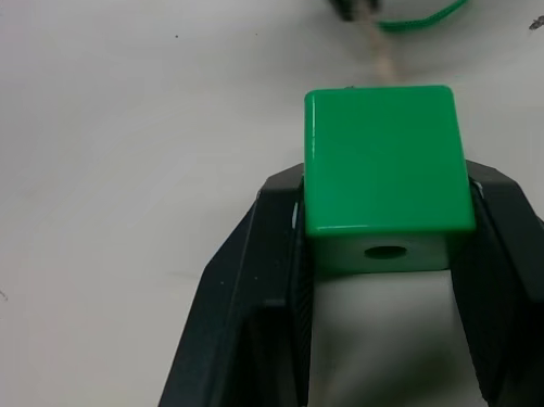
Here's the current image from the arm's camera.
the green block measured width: 1.0 inches
